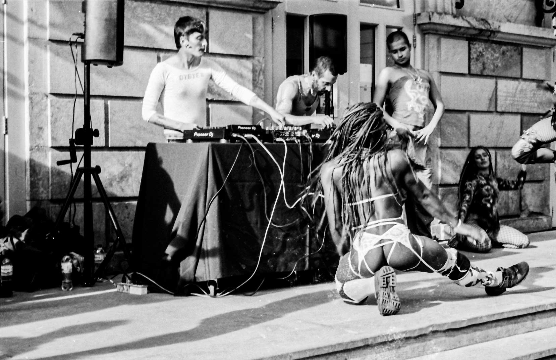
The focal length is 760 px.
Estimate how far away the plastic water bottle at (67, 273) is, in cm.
605.5
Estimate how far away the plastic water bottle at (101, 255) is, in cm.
658.6
